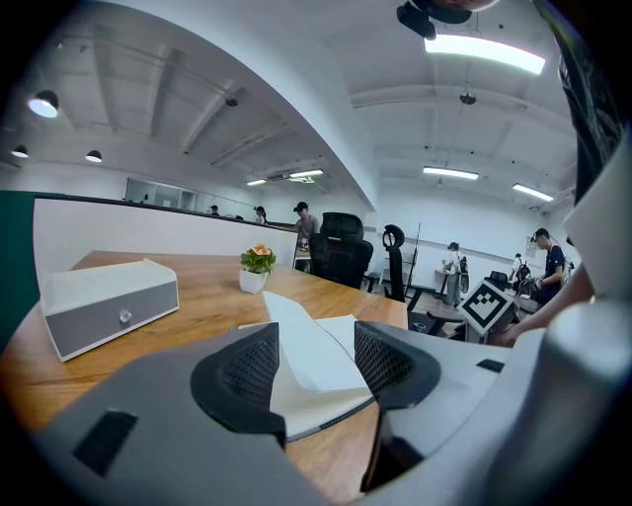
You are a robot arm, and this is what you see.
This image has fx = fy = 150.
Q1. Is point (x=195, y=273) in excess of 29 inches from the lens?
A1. No.

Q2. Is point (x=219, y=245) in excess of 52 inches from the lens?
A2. No.

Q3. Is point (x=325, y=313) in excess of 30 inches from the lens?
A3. No.

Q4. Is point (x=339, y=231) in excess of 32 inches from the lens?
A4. Yes.

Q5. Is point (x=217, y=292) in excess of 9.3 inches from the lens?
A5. Yes.

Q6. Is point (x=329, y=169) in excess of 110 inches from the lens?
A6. Yes.

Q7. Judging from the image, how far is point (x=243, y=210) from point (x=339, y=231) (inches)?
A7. 227.8 inches.

